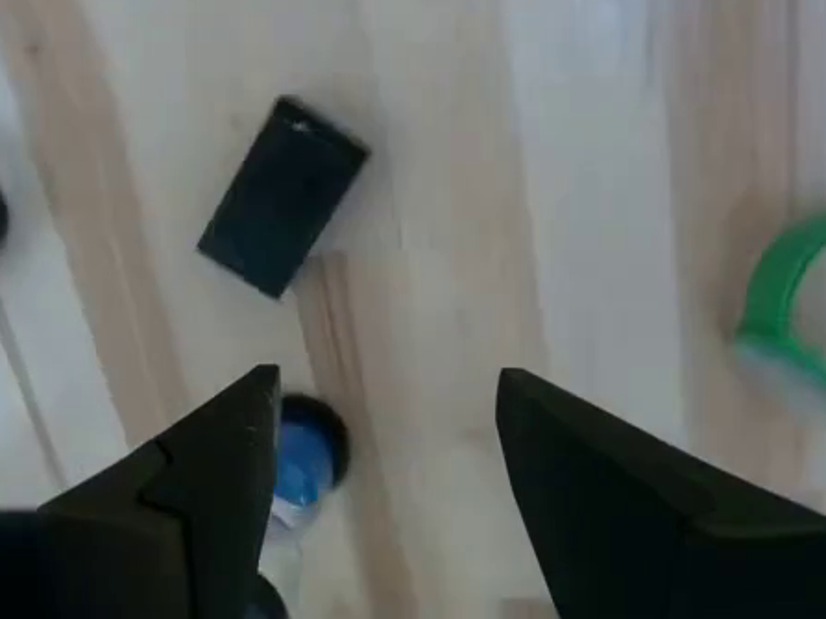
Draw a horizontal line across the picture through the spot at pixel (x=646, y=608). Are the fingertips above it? Yes.
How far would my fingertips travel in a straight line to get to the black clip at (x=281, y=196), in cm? Something like 10.6 cm.
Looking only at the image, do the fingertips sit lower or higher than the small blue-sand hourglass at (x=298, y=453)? In the image, the fingertips appear higher than the small blue-sand hourglass at (x=298, y=453).
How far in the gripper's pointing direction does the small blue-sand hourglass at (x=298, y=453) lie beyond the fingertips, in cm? Close to 9.2 cm.
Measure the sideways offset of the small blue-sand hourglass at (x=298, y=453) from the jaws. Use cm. I'd say 2.4 cm left.
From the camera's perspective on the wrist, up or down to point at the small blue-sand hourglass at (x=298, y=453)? Down, toward the small blue-sand hourglass at (x=298, y=453).
